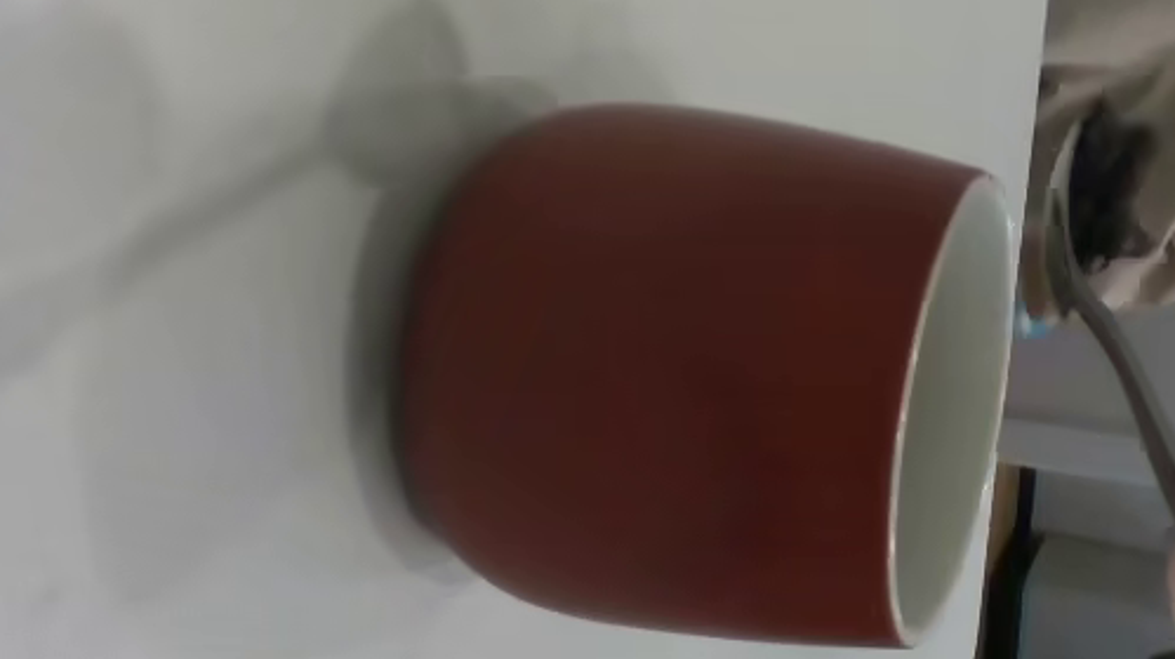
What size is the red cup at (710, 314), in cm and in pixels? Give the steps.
True size ~ 8.8 cm
Endpoints: (666, 627), (738, 119)
Apparent size = sqrt((738 - 666)**2 + (627 - 119)**2) = 513 px
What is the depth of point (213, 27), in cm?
19.5
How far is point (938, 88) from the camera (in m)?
0.574
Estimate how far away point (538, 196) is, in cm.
23.6
